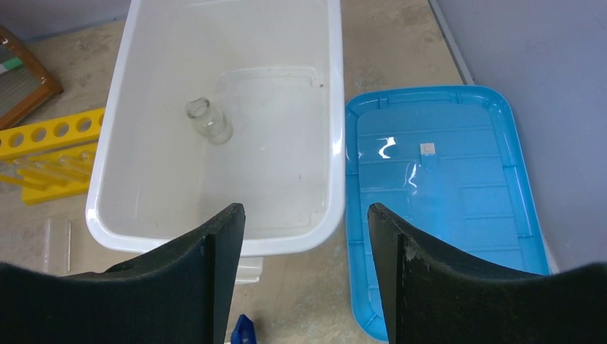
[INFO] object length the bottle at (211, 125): 8.1 centimetres.
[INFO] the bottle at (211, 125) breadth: 4.1 centimetres.
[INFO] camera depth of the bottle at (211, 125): 41.8 centimetres.
